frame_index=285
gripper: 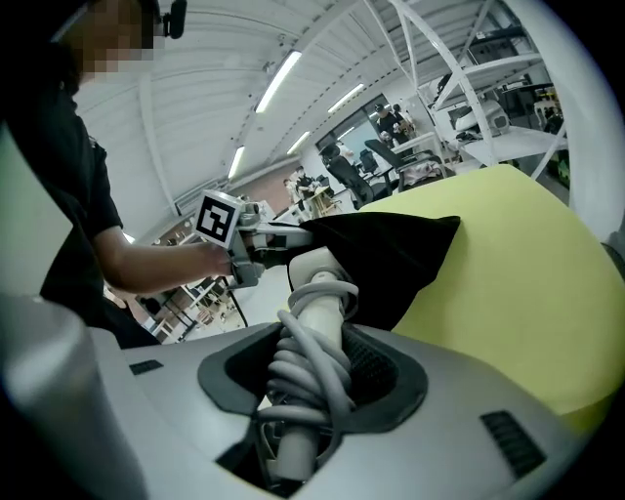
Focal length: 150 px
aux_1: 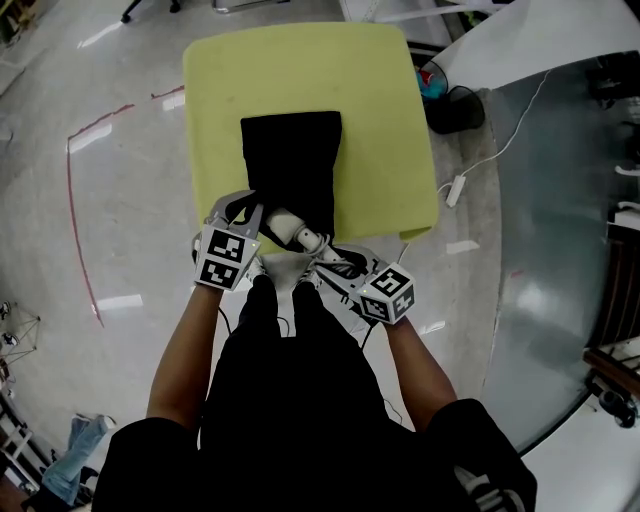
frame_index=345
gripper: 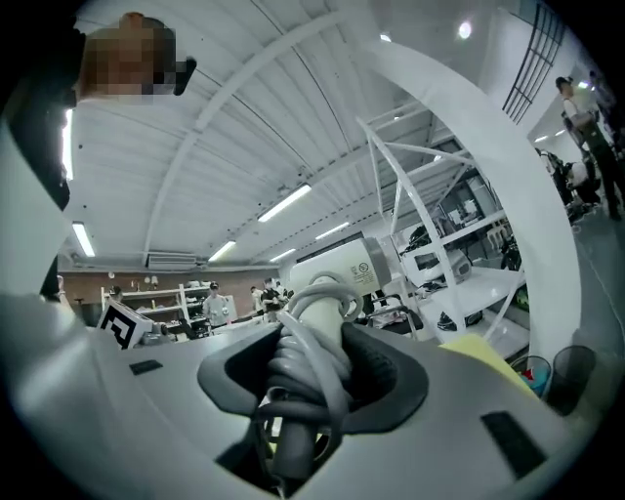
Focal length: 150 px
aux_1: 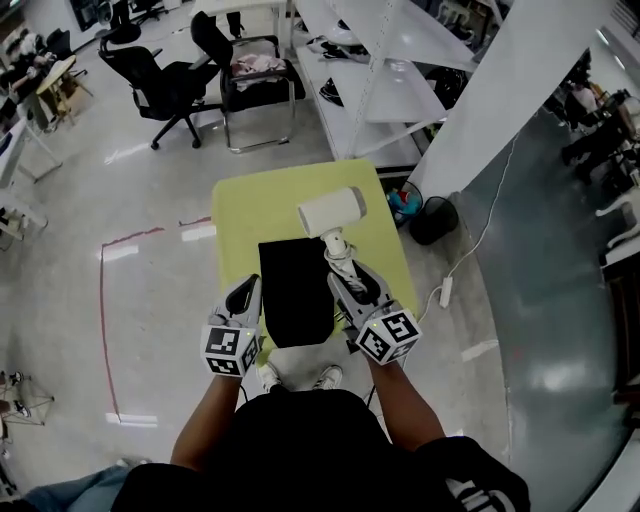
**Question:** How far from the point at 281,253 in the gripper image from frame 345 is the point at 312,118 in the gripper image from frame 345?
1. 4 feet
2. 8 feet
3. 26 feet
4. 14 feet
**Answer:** 4.

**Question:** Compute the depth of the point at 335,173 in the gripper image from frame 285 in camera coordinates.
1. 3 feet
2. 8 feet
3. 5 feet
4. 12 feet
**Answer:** 3.

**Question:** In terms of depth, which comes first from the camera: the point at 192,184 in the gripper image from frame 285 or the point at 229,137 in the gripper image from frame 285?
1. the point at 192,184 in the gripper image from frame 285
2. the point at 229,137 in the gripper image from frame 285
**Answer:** 2.

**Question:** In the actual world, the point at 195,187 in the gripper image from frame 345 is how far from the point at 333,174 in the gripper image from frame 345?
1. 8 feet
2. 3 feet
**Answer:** 1.

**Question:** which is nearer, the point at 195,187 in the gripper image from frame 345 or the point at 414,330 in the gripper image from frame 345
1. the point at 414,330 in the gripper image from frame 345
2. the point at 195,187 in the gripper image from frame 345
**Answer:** 1.

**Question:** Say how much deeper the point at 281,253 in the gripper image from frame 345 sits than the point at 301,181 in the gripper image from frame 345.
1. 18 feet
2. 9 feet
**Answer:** 2.

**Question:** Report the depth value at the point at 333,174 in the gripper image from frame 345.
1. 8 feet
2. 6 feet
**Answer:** 1.

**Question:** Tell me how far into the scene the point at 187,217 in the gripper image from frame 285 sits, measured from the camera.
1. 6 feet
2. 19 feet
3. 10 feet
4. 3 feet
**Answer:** 3.

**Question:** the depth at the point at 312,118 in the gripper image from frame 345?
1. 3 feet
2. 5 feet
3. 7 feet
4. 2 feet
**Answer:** 2.

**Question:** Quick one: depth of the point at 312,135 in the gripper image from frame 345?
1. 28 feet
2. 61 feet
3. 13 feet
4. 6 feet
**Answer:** 4.

